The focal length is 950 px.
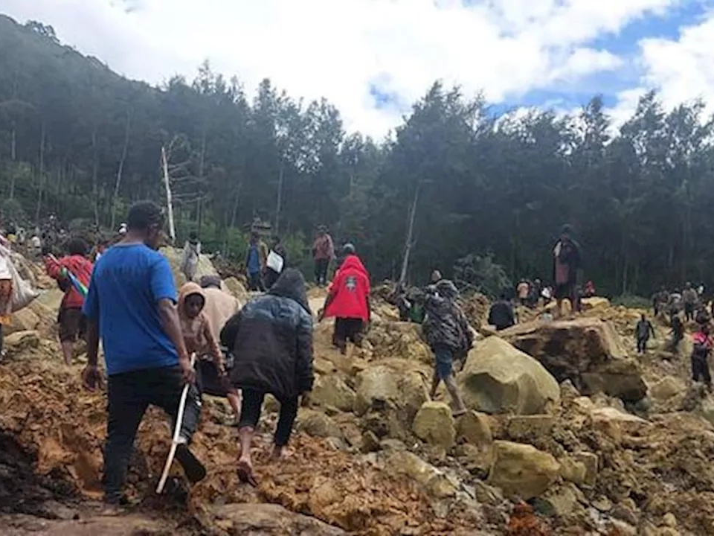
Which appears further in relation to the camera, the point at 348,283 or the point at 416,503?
the point at 348,283

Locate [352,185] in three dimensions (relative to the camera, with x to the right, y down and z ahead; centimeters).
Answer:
(-20, -415, 4773)

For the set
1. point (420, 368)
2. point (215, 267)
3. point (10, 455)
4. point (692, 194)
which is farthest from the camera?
point (692, 194)

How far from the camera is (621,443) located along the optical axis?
9306mm

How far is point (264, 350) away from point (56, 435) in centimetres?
146

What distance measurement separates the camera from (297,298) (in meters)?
5.82

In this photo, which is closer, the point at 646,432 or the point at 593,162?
the point at 646,432

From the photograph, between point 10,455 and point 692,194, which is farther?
point 692,194

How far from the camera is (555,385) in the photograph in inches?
393

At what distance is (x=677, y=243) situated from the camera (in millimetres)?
40961

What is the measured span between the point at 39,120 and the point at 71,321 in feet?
160

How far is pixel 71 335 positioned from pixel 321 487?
3.58m

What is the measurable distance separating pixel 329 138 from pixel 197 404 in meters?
50.8

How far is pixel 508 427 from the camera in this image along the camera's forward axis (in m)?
8.39

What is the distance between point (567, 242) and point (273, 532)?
29.1ft

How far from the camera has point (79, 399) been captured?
7.13m

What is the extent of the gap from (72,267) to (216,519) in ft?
13.7

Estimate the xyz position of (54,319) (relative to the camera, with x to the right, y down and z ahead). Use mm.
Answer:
(-3830, 655, 12061)

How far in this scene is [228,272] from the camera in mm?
19451

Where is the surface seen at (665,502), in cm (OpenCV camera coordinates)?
(268, 203, 816)

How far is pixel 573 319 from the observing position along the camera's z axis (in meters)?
13.2

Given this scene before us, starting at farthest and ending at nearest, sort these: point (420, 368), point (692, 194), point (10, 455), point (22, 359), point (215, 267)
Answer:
1. point (692, 194)
2. point (215, 267)
3. point (420, 368)
4. point (22, 359)
5. point (10, 455)

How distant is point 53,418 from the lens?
6129mm
